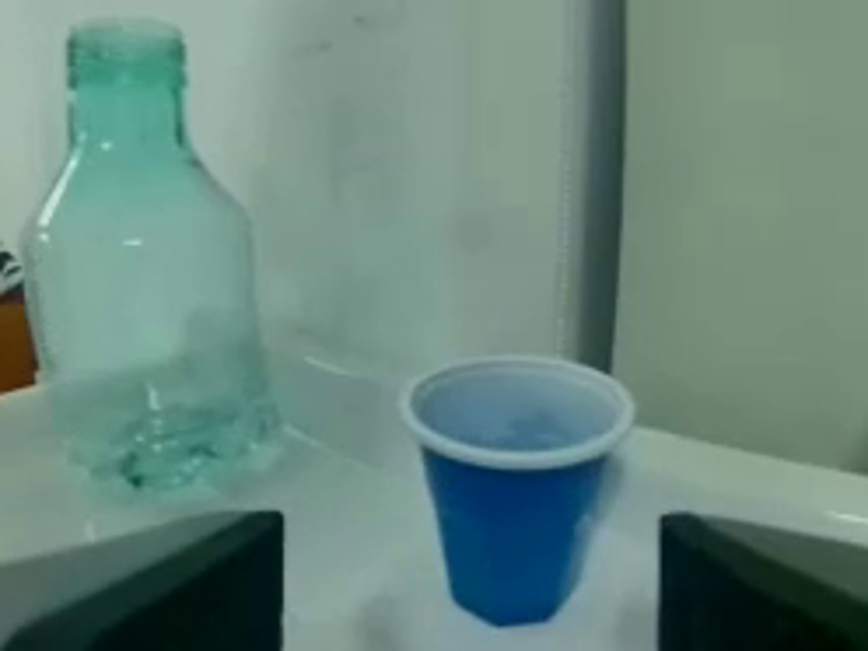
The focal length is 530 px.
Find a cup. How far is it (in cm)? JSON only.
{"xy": [516, 481], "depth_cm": 14.2}
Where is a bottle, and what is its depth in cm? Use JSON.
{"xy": [145, 285], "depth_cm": 22.9}
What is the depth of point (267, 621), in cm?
7.8
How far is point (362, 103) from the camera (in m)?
0.296
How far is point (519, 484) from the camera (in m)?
0.142
